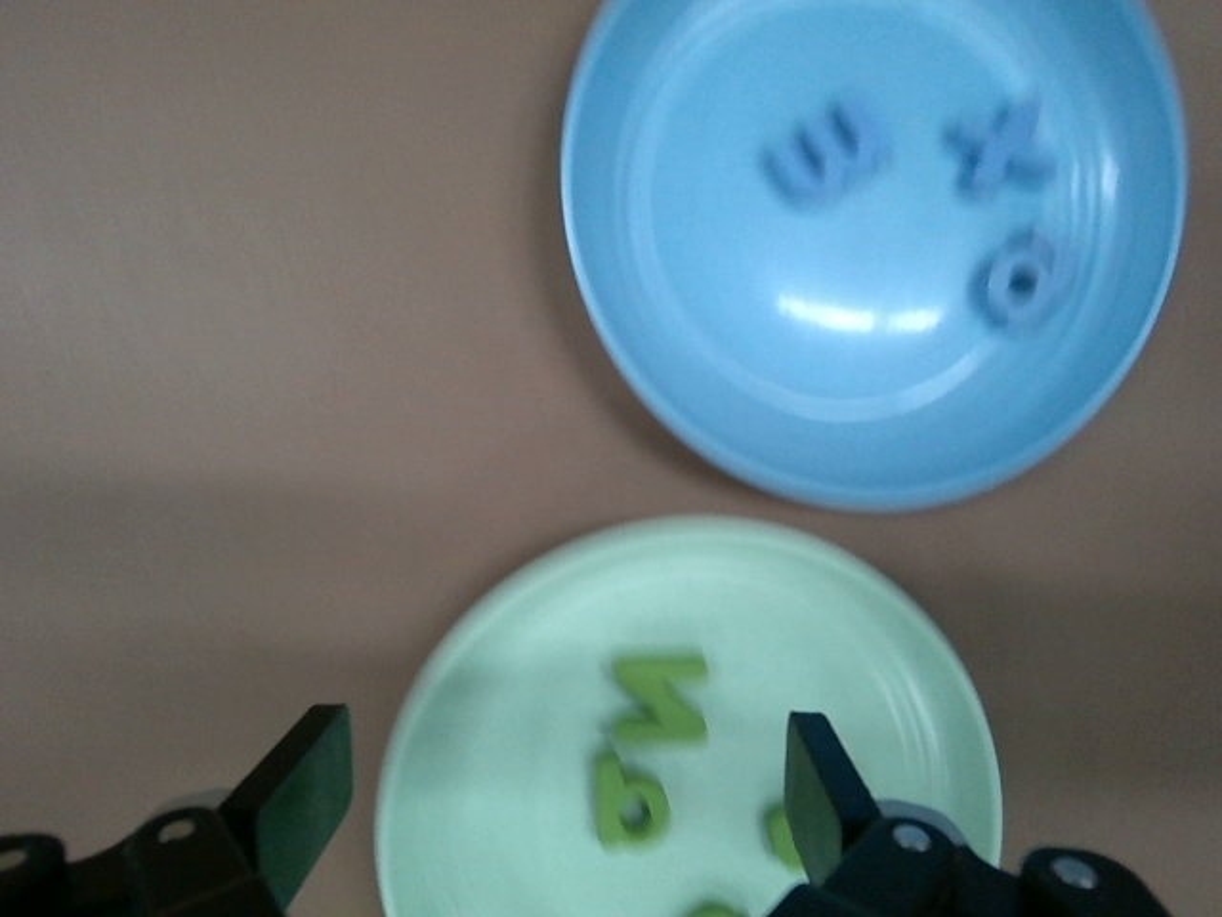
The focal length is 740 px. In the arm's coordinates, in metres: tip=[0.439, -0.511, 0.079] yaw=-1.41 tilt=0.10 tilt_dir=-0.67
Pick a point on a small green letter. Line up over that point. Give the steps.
Small green letter: at (631, 801)
Where the gripper would land: (569, 650)
Error right in the picture: about 0.020 m
Error up in the picture: about -0.052 m
Picture right, in the arm's axes = (cos(yaw), sin(yaw)) = (cos(-1.41), sin(-1.41)) = (0.160, -0.987)
Picture up, in the arm's axes = (-sin(yaw), cos(yaw)) = (0.987, 0.160)
Move = error right * picture right + error up * picture up = 0.020 * (0.160, -0.987) + (-0.052) * (0.987, 0.160) = (-0.048, -0.028) m
Goal = tip + move = (0.439, -0.511) + (-0.048, -0.028) = (0.391, -0.539) m
Length of the move = sqrt((-0.048)^2 + (-0.028)^2) = 0.056 m
Lined up before the move (within 0.02 m)? 0.056 >= 0.02, so no
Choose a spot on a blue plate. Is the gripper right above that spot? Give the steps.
Blue plate: at (875, 230)
Where the gripper would land: (569, 650)
Error right in the picture: about 0.105 m
Error up in the picture: about 0.137 m
Picture right, in the arm's axes = (cos(yaw), sin(yaw)) = (cos(-1.41), sin(-1.41)) = (0.160, -0.987)
Picture up, in the arm's axes = (-sin(yaw), cos(yaw)) = (0.987, 0.160)
Move = error right * picture right + error up * picture up = 0.105 * (0.160, -0.987) + 0.137 * (0.987, 0.160) = (0.152, -0.082) m
Goal = tip + move = (0.439, -0.511) + (0.152, -0.082) = (0.591, -0.593) m
Length of the move = sqrt(0.152^2 + (-0.082)^2) = 0.173 m
Lined up (within 0.02 m)? 0.173 >= 0.02, so no
